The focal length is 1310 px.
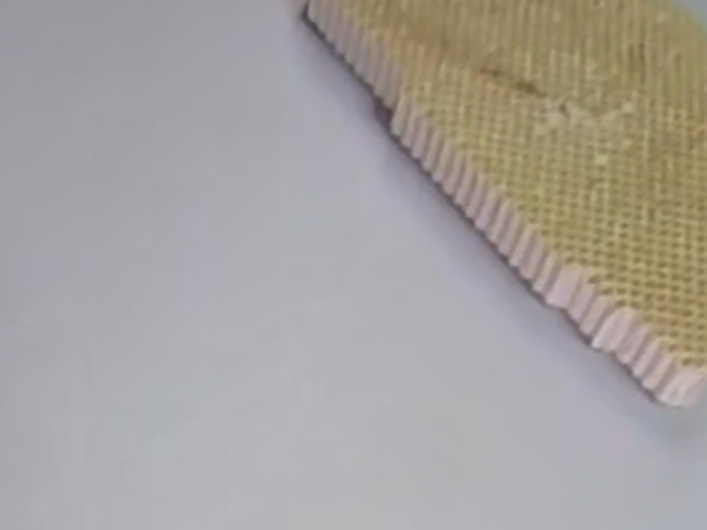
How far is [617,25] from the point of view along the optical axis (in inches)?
7.12

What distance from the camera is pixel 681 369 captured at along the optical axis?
0.157 meters

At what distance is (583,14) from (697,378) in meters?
0.055

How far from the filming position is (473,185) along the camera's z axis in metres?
0.166

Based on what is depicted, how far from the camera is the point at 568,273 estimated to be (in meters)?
0.161

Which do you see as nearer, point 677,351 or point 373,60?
point 677,351

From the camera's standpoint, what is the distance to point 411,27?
17.6 centimetres

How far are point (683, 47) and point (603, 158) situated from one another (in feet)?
0.076

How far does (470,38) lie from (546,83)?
1.2 cm

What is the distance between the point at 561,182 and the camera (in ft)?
0.541

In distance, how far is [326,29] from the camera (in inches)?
7.18

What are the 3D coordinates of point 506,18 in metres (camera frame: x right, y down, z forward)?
(0.021, -0.033, 0.179)

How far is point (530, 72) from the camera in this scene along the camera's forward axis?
6.86 inches

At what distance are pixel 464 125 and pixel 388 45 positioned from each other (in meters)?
0.017

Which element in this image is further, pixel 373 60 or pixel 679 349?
pixel 373 60

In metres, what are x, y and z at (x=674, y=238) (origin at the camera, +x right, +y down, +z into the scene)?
(0.039, -0.003, 0.163)

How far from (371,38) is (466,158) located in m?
0.024

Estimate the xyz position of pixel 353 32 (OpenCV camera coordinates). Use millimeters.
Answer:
(0, -32, 179)

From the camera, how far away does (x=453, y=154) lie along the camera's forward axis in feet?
0.550

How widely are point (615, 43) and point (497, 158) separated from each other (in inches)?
1.08

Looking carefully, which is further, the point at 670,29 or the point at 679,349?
the point at 670,29
